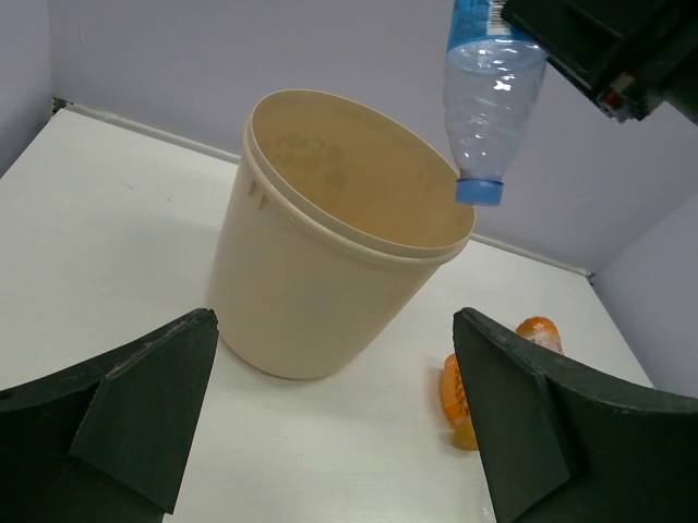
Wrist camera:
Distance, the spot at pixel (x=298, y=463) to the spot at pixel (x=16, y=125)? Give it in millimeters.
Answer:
They're about 573 mm apart.
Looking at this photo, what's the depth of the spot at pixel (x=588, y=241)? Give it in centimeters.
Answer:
98.4 cm.
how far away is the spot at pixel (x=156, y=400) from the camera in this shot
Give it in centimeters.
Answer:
The camera is 10.2 cm from the spot at pixel (x=156, y=400).
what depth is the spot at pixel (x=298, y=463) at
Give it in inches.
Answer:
It's roughly 16.8 in from the lens.
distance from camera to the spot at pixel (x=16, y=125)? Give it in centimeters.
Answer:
Approximately 56.9 cm.
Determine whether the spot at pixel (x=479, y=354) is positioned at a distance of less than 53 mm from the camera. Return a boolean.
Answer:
False
